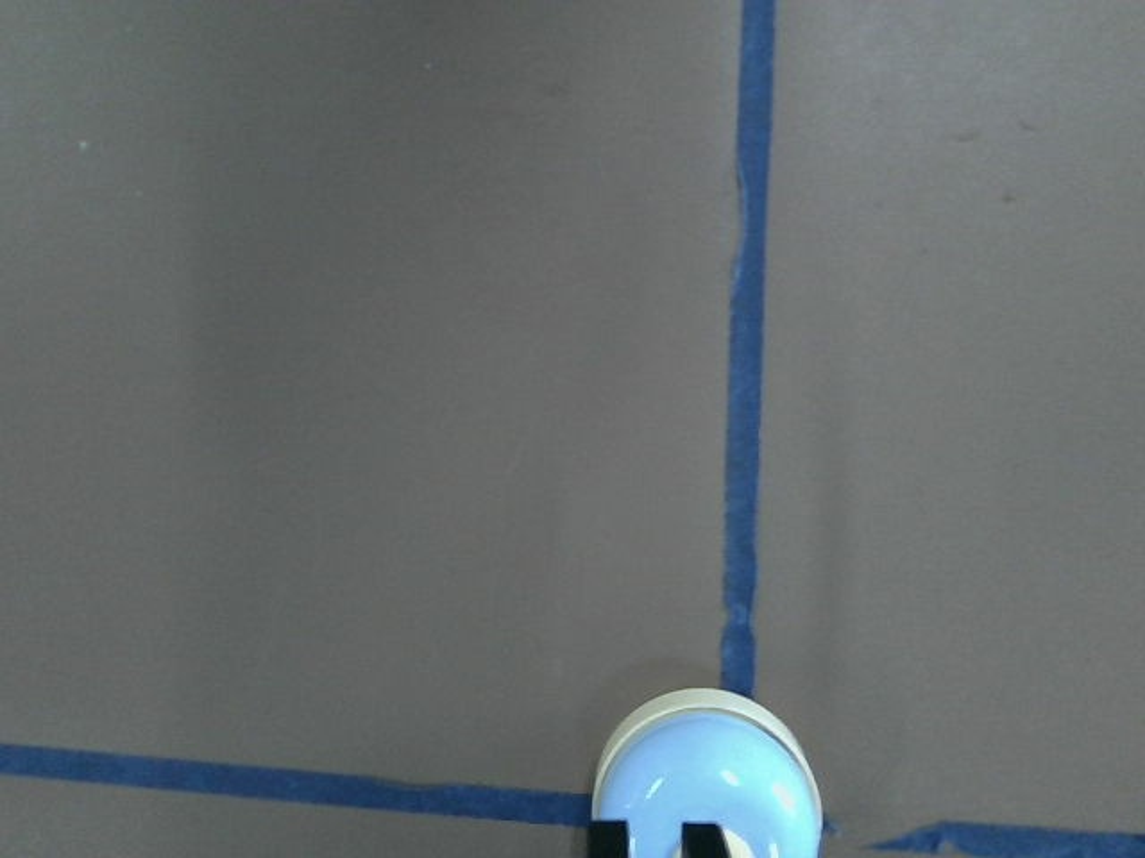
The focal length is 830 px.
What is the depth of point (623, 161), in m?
0.253
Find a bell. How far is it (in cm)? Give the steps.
Location: (703, 790)
Edges: (596, 773), (813, 773)
Size in pixels = 813 - 596 = 217 px
True size ≈ 5.9 cm
Depth = focal length * true size / size in pixels = 830 * 5.9 / 217 = 22.6 cm
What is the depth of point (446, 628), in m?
0.256
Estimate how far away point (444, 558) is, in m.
0.256
